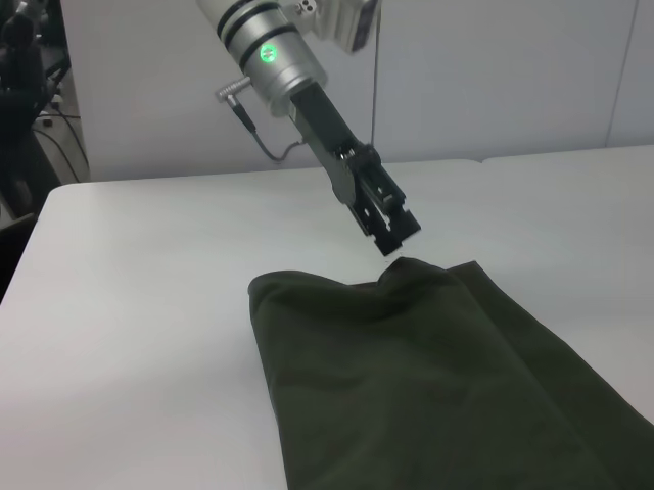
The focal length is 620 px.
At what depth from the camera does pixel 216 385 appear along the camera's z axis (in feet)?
1.520

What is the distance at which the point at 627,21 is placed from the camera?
913 mm

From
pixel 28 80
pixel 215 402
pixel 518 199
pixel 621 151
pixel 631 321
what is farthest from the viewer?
pixel 28 80

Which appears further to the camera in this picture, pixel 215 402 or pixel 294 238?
pixel 294 238

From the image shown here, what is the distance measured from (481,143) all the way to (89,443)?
0.736 metres

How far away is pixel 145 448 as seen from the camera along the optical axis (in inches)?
16.00

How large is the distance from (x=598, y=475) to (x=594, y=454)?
19 millimetres

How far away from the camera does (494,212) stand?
29.87 inches

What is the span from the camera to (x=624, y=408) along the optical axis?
1.447ft

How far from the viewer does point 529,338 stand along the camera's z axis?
0.519 metres

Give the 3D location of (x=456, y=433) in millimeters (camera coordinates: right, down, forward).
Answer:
(83, 126, 418)

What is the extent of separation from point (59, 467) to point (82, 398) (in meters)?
0.065

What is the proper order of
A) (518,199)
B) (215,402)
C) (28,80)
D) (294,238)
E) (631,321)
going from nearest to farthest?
1. (215,402)
2. (631,321)
3. (294,238)
4. (518,199)
5. (28,80)

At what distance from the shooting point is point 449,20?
86.5 cm

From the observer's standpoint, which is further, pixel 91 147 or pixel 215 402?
pixel 91 147

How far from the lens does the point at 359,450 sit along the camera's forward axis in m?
0.399

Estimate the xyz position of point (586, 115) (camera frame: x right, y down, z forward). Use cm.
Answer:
(39.5, -20.5, 97.5)

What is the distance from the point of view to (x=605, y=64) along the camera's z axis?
94.0cm

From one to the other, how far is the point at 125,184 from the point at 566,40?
65.8 cm

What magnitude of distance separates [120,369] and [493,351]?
293 mm

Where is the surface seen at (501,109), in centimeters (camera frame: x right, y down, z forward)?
(25.5, -20.8, 94.3)

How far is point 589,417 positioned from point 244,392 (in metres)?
0.244

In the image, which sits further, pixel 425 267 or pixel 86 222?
pixel 86 222
